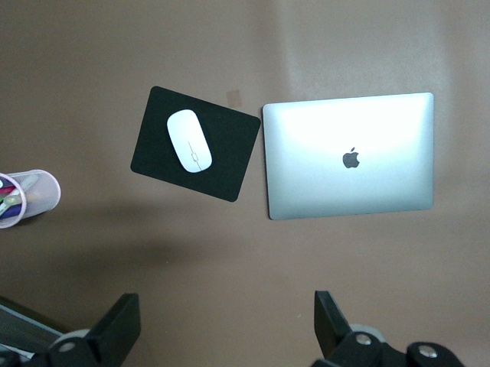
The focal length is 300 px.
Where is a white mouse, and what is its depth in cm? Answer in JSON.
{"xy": [190, 141], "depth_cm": 51.8}
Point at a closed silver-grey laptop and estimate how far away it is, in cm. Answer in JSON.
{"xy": [350, 155], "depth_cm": 53.2}
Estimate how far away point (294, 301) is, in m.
0.58
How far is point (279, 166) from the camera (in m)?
0.54
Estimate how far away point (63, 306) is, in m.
0.58
